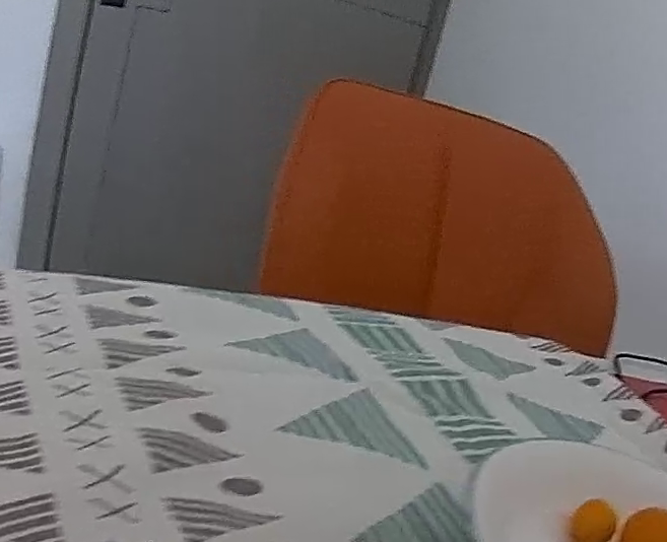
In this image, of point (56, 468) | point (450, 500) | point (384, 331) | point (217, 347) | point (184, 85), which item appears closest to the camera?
point (56, 468)

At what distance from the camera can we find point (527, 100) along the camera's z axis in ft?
4.942

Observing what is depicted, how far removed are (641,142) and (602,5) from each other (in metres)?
0.297

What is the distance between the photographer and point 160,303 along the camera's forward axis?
0.475m

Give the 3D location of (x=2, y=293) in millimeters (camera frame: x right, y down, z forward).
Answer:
(-197, 9, 423)

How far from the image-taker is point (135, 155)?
164.5 cm

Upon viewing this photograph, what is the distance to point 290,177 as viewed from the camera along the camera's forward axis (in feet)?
2.411

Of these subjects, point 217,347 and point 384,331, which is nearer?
point 217,347

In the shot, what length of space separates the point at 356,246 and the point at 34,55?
3.433 feet

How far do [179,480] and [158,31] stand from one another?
1.443m

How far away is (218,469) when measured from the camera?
12.59 inches

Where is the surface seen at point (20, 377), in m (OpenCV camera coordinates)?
(-0.151, 0.049, 0.342)

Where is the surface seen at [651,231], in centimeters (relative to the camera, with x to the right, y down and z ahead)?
(53.0, -8.2, 118.2)

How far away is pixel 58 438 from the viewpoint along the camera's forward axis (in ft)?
0.987

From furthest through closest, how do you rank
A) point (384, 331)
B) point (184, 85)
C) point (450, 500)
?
point (184, 85) > point (384, 331) > point (450, 500)

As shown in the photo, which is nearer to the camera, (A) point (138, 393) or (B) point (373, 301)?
(A) point (138, 393)

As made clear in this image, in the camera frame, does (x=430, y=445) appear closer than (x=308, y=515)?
No

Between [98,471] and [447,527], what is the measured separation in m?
0.159

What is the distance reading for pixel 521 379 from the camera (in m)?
0.533

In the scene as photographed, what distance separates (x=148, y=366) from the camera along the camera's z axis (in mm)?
387

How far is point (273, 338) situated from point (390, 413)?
96 mm

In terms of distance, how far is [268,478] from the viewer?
0.325 metres

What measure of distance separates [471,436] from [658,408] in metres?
0.273
